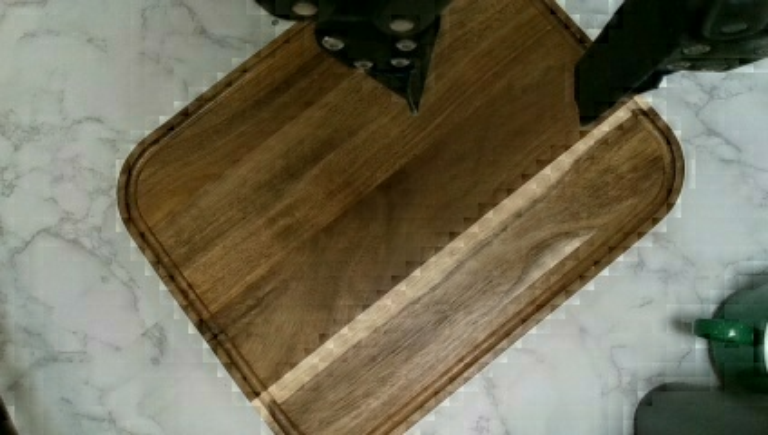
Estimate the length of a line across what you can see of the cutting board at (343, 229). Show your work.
Actual size ≈ 39.6 cm
Opposite edges: (207, 338), (585, 39)
Size in the image = √((585 − 207)² + (338 − 39)²) = 482 px
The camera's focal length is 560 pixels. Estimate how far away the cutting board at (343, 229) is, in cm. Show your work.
Distance from the camera = focal length × actual size ÷ size in the image = 560 × 39.6 ÷ 482 = 46.0 cm
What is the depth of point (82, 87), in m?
0.484
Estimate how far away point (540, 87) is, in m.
0.465
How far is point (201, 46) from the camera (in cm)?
48.8
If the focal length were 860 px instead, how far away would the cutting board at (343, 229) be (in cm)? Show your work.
Distance from the camera = focal length × actual size ÷ size in the image = 860 × 39.6 ÷ 482 = 70.7 cm
